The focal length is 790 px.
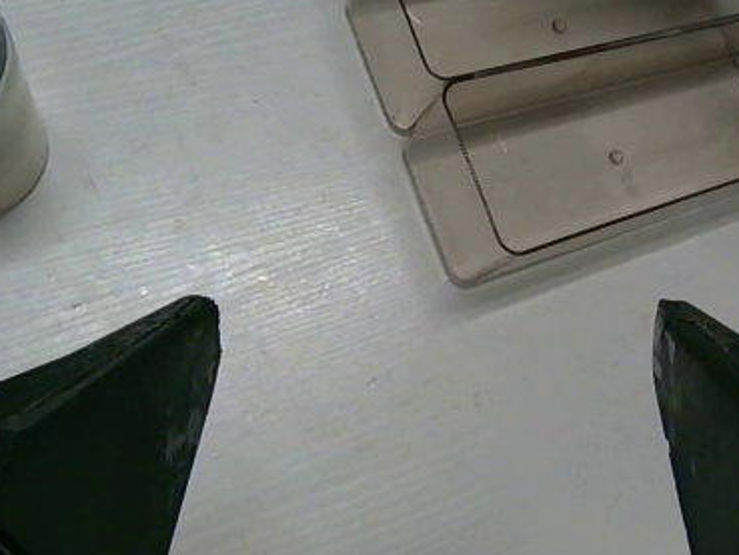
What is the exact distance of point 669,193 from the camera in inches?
15.97

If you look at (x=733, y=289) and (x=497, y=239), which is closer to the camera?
(x=497, y=239)

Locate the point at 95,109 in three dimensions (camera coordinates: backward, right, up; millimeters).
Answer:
(-345, -116, 72)

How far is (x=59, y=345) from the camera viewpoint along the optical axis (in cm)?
32.1

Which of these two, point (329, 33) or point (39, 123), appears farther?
point (329, 33)

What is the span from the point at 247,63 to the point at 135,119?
2.24 inches

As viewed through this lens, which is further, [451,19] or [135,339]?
[451,19]

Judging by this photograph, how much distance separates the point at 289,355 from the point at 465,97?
0.446 feet

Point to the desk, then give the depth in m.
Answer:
[335,341], 0.347 m

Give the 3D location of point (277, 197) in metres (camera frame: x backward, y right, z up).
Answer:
(-0.355, -0.040, 0.036)

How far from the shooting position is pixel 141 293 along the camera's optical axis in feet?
1.09

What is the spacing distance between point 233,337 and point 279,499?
0.07 m

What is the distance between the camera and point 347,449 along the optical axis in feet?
1.11

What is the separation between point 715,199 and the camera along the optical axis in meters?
0.41

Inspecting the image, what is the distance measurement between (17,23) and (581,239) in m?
0.27

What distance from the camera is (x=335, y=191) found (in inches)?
14.27

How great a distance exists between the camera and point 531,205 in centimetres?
38.4

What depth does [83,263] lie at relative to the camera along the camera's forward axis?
0.33 m
